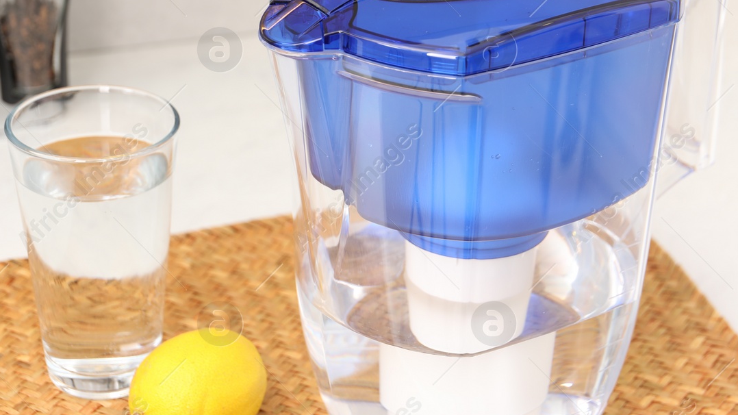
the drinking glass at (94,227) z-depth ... 33.0 in
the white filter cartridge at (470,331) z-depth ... 31.1 in
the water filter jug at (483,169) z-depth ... 29.0 in
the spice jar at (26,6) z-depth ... 42.8 in
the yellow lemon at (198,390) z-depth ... 32.2 in
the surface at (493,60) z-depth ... 28.3 in
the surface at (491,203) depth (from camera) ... 29.3 in
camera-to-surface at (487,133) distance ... 28.8 in
